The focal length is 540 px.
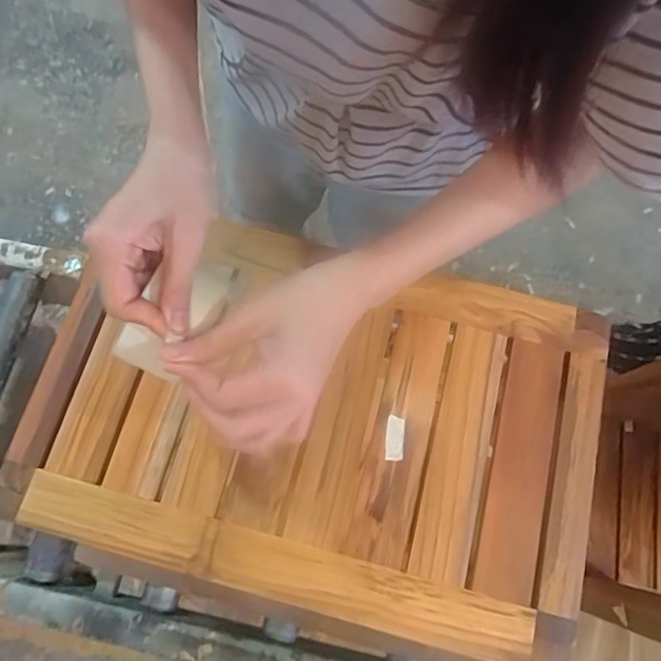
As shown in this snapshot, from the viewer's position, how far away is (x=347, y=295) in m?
0.326

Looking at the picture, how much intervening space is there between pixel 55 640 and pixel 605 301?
153.7cm

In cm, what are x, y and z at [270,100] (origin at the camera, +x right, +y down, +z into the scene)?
(-5.5, -21.1, 49.6)

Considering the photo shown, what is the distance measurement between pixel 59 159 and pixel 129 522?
136.7cm

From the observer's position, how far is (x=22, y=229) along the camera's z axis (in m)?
1.416

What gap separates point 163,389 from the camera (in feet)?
1.528

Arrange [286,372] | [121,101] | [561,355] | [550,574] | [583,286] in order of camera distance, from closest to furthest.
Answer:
[286,372] < [550,574] < [561,355] < [583,286] < [121,101]

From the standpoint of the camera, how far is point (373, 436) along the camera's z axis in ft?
1.502

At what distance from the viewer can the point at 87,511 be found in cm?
43.6

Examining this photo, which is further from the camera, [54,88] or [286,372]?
[54,88]

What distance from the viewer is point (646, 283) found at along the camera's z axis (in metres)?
1.461

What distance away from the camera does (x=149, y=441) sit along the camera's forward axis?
1.483ft

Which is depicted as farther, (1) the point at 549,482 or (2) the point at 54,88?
(2) the point at 54,88

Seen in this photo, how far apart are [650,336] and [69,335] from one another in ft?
2.832

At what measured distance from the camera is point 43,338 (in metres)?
1.372

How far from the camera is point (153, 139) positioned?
320mm

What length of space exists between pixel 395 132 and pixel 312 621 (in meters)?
0.748

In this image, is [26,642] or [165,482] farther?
[26,642]

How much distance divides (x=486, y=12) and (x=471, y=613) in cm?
40.5

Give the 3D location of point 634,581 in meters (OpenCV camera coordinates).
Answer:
(0.408, 0.338, 0.725)

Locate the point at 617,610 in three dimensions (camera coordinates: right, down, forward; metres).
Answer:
(0.330, 0.321, 0.619)

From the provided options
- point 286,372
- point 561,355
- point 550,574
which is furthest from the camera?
point 561,355

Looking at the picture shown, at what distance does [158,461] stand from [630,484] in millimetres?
672
